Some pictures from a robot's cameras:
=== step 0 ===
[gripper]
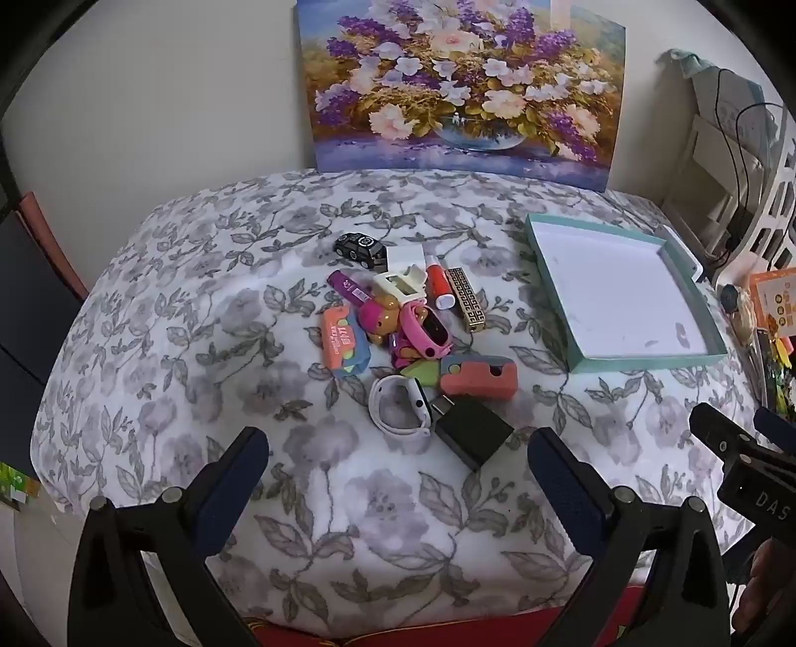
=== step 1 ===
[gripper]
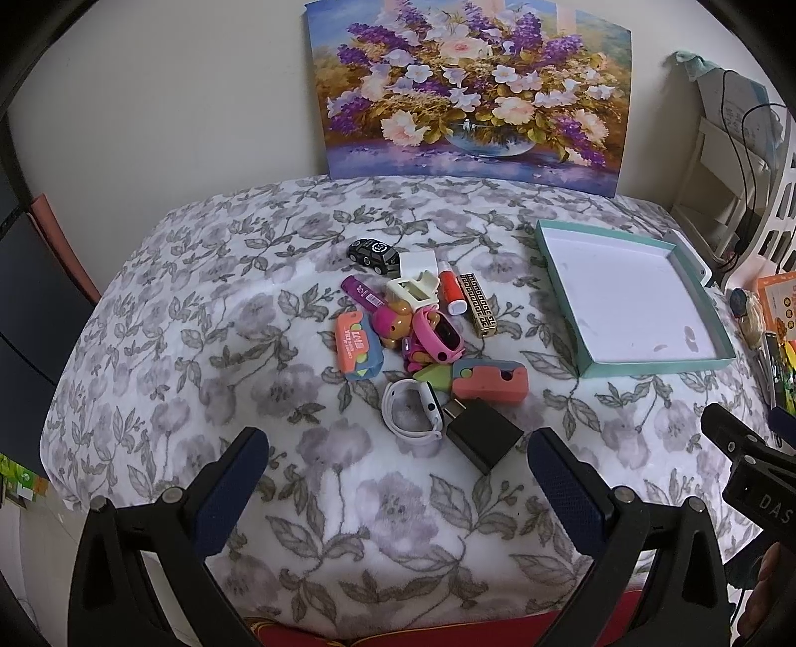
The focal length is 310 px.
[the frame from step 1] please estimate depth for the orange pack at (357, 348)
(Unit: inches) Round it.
From the lens, the orange pack at (357, 348) is about 11 inches away.
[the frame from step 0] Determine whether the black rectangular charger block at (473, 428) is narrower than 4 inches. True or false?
true
